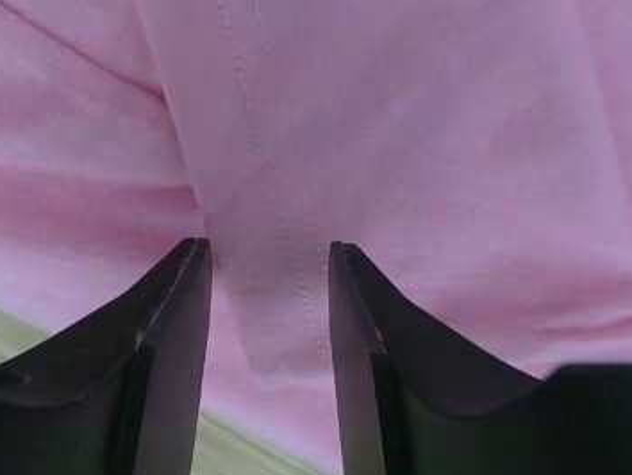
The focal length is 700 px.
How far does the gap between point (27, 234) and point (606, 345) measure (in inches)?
5.50

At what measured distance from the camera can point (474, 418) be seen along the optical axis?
0.153 ft

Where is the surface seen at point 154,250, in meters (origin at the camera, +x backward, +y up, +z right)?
(-0.162, -0.003, -0.038)

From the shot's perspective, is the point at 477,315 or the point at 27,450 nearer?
the point at 27,450

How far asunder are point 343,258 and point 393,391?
57 millimetres

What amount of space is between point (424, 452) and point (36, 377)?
0.041 m

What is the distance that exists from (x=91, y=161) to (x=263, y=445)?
0.110 metres

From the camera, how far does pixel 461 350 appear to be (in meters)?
0.087

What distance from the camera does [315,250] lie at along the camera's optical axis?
0.516 feet

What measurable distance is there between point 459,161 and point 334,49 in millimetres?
36

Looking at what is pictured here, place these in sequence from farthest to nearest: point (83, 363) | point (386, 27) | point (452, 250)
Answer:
point (452, 250)
point (386, 27)
point (83, 363)

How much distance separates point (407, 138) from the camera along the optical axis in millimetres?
146

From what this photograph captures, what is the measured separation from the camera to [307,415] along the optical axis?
196mm

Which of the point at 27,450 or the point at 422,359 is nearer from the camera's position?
the point at 27,450

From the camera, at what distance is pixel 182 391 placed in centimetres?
10.9

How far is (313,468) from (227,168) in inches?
4.56

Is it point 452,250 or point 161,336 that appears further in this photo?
point 452,250

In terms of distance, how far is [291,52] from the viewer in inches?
5.35

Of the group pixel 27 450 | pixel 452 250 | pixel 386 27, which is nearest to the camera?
pixel 27 450

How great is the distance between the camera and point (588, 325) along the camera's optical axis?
0.568ft

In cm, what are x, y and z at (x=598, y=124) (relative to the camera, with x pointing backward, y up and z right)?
(-15.1, 2.4, 6.1)

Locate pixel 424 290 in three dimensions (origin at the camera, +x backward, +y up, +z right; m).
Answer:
(-0.164, -0.012, 0.025)

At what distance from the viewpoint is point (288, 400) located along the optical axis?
0.630ft
